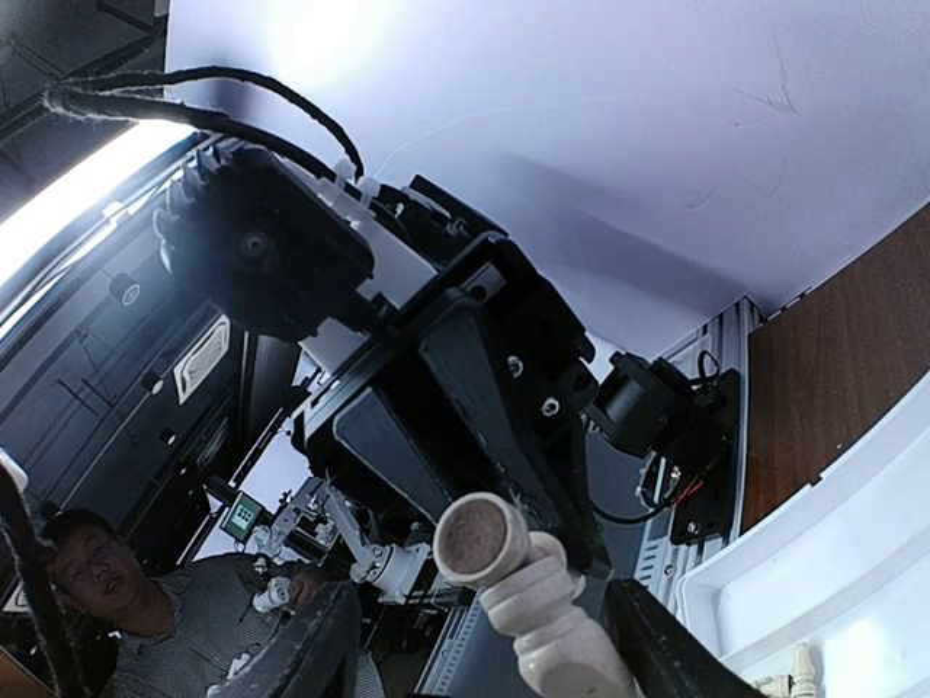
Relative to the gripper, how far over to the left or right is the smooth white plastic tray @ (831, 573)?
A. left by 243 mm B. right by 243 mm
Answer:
B
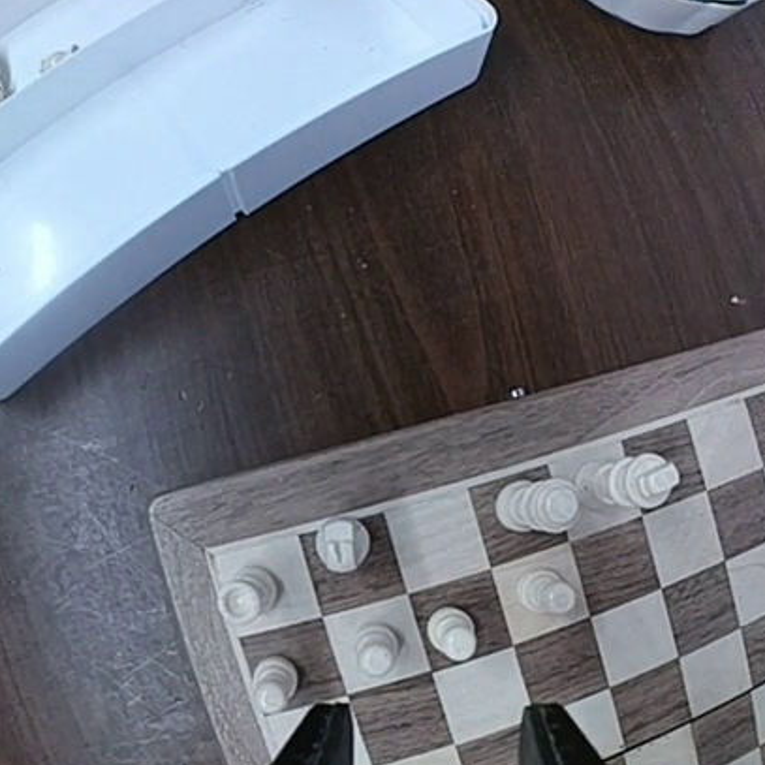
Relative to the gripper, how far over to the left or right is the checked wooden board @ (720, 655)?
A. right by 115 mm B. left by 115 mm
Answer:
A
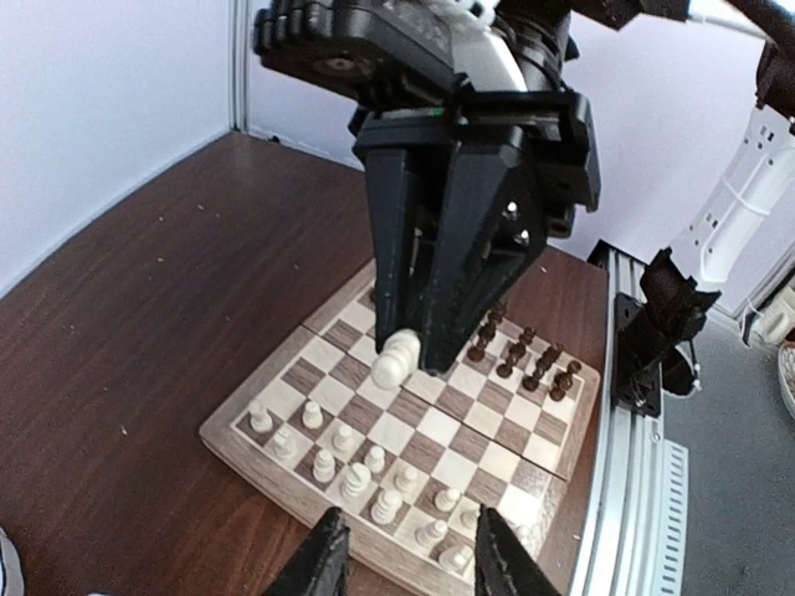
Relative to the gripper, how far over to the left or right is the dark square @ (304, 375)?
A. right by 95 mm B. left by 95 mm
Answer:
B
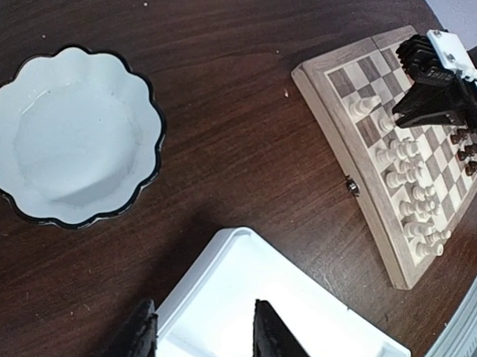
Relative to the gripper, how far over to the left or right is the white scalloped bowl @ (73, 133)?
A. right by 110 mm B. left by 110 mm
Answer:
B
